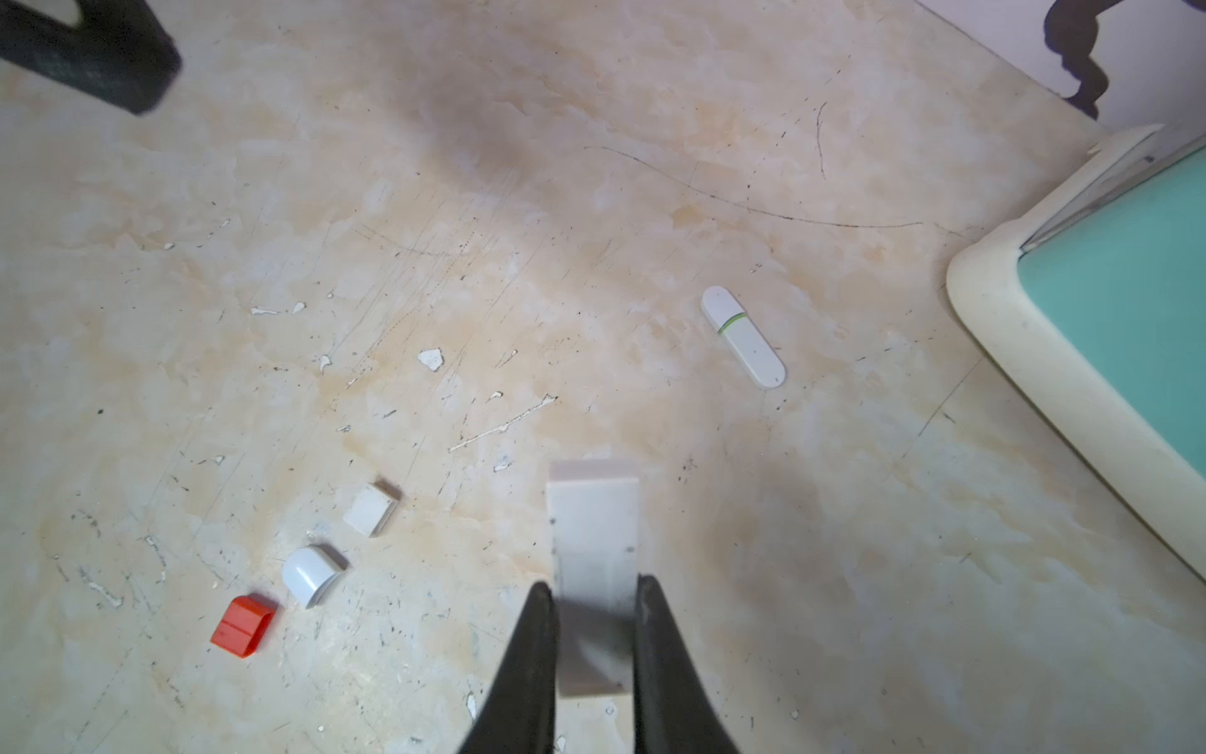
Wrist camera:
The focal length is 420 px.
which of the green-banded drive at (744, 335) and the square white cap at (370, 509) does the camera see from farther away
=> The green-banded drive sits farther back.
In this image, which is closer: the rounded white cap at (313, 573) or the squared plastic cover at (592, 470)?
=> The squared plastic cover, I think.
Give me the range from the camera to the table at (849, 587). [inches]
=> 7.6 in, roughly.
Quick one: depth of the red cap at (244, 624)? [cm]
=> Somewhere near 17.6 cm.
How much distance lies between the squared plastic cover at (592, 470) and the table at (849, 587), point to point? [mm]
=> Close to 177 mm.
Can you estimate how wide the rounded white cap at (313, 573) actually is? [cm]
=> It's about 2.1 cm across.
